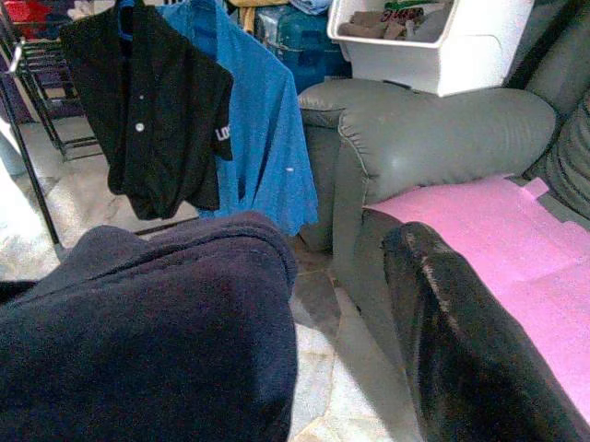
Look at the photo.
Seen from the camera, pixel (290, 35) lies at a depth of 39.3 inches.
Pixel (473, 173) is more remote from the camera than pixel (131, 316) by 31.1 inches.
The z-distance from the camera to pixel (175, 92) is 27.0 inches.
The distance of pixel (131, 316) from pixel (408, 40) is about 38.1 inches.
Pixel (260, 168) appears at a camera distance of 33.0 inches.
The straight-line distance between pixel (290, 35) and pixel (260, 168) is 16.3 inches.
